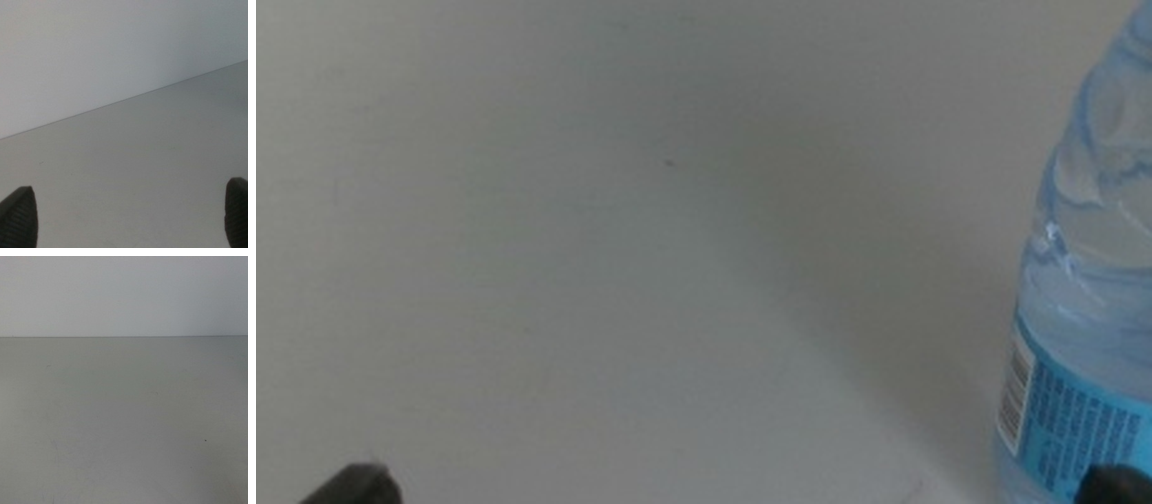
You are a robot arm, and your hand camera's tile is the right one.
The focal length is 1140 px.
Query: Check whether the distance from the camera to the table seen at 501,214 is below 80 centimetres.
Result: yes
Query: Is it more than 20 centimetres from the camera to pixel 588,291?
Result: yes
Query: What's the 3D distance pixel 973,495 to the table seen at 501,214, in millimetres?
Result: 194 millimetres
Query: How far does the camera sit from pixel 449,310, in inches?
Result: 14 inches
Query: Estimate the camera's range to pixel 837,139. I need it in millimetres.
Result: 455 millimetres
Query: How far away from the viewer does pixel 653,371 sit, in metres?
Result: 0.34 metres
